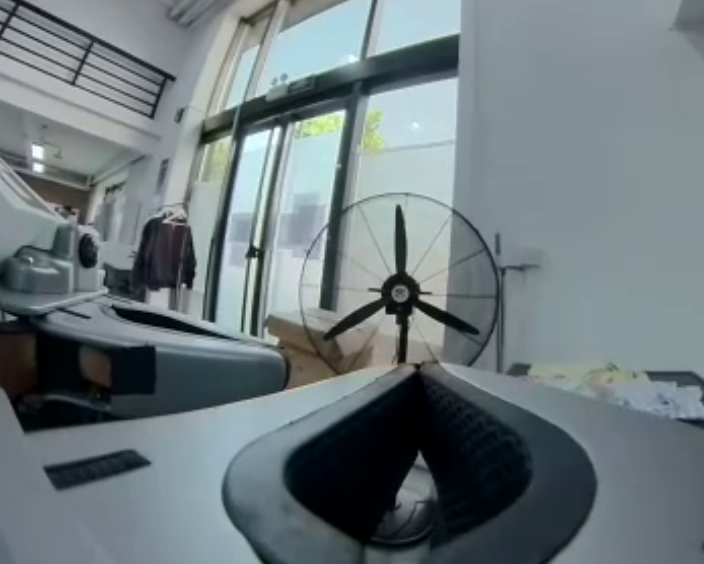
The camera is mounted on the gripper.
Depth difference? the spot at (230, 15) vs. the spot at (264, 136).
=> 0.51 metres
For the log: distance between the spot at (230, 15) and the spot at (583, 43)?
=> 4.36 metres
Checking: how far is the spot at (583, 43) from my camera right now?
=> 0.85 metres
